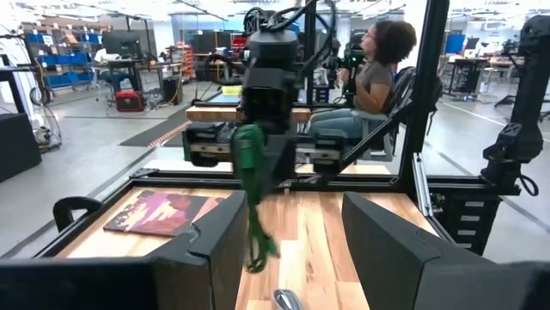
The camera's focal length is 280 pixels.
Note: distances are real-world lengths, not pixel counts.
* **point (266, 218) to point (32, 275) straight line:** 590 millimeters.
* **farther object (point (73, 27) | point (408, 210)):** Point (73, 27).
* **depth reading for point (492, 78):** 5095 millimeters.
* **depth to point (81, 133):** 3838 millimeters.
